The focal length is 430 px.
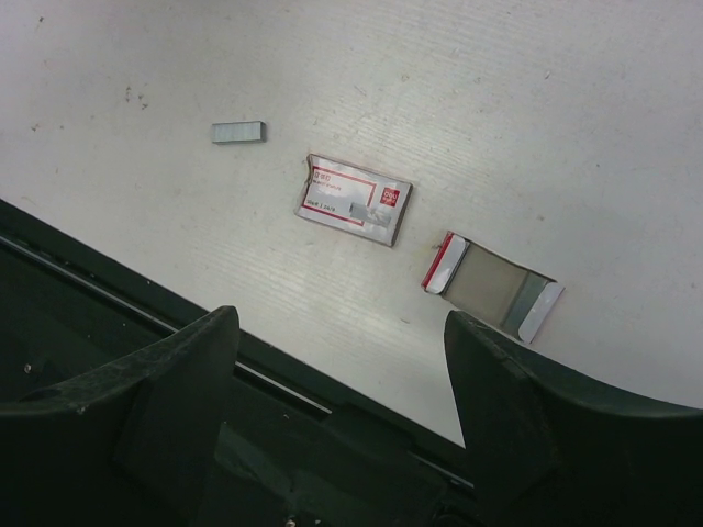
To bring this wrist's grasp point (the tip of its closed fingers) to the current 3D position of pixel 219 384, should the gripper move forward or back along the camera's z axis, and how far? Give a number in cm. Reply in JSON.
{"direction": "back", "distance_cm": 2.4}

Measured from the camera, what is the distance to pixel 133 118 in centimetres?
31.0

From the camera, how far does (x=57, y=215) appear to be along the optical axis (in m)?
0.33

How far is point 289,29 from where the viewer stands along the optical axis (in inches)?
10.94

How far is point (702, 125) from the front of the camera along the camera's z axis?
22.6 centimetres

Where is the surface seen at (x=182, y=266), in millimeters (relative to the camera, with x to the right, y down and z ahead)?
(-119, 3, 308)

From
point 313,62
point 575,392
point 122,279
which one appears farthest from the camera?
point 122,279

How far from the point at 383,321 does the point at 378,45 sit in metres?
0.17

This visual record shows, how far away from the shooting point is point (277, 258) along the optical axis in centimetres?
29.0

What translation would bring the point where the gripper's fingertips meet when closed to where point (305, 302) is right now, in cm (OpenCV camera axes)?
(-2.6, 0.8, 13.7)

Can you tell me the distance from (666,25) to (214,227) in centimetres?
29.0

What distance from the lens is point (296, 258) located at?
11.28 inches

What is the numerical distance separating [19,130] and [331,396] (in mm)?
318

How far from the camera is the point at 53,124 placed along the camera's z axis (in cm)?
32.8

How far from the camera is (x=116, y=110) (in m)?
0.31

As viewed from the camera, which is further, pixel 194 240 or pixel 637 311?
pixel 194 240

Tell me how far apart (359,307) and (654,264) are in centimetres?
16.9

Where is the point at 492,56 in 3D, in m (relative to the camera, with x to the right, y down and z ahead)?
(0.083, -0.119, 0.249)

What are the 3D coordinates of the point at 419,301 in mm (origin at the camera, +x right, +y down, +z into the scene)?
(43, 24, 269)

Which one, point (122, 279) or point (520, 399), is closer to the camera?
point (520, 399)

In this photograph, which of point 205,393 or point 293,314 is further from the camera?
point 293,314

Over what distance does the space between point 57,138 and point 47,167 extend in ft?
0.08

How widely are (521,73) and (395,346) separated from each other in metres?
0.18

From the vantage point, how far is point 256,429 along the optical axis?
0.30 metres

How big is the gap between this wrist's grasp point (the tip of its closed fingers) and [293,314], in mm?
145

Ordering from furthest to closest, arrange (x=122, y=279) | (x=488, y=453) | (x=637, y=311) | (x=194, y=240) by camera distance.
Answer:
(x=122, y=279) → (x=194, y=240) → (x=637, y=311) → (x=488, y=453)

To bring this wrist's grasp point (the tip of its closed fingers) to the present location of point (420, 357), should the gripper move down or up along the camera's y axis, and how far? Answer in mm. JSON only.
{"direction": "down", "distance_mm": 41}
